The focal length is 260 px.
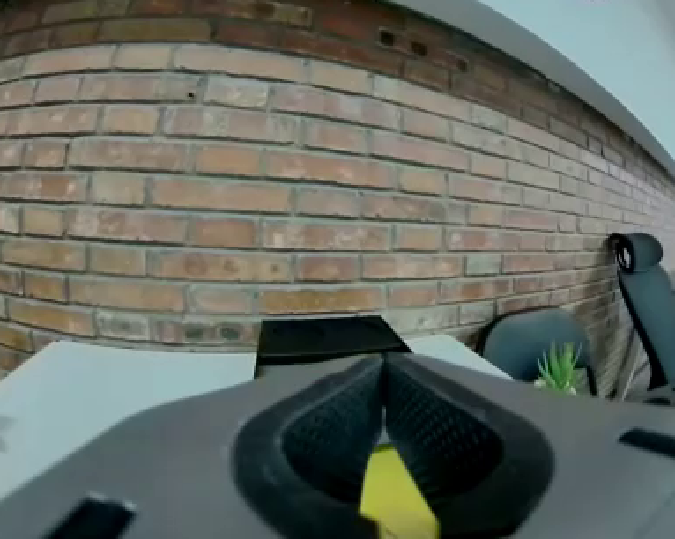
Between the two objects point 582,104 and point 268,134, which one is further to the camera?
point 582,104

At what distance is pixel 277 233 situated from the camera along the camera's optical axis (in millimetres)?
440

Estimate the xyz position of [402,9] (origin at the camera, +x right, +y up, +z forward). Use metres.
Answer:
(0.117, 0.532, 0.379)

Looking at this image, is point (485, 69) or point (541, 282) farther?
point (541, 282)

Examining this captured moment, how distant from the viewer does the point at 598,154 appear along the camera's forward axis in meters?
0.597

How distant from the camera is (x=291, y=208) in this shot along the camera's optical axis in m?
0.437

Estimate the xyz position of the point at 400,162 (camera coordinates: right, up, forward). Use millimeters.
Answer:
(116, 199, 459)

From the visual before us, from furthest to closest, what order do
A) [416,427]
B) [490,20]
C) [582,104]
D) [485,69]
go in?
[582,104] > [485,69] > [490,20] > [416,427]

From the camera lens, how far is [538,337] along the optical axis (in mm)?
558

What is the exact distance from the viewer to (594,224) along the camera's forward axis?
65.2 cm

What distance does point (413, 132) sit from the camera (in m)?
0.451

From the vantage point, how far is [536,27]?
12.19 inches

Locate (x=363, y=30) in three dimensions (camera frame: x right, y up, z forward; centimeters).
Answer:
(3.5, 45.0, 38.2)

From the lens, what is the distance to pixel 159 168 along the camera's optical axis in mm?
376

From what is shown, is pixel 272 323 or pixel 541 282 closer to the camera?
pixel 272 323

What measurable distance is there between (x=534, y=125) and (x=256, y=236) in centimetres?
72.0

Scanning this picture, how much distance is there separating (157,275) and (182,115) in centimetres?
26.2

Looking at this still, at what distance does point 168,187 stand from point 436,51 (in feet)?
1.892

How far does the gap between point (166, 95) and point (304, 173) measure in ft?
0.882

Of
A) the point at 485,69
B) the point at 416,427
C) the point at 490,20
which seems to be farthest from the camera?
the point at 485,69

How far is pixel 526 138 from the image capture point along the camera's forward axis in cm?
51.1

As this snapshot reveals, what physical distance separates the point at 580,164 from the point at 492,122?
0.419 metres

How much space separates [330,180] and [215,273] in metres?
0.247
